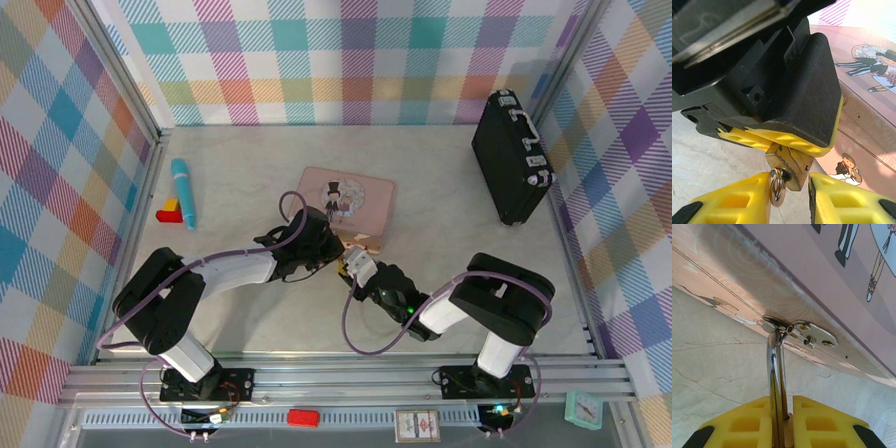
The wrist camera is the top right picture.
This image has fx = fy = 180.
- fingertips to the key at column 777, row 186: 0.7 cm
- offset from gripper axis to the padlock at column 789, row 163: 0.0 cm to the left, 0.6 cm up
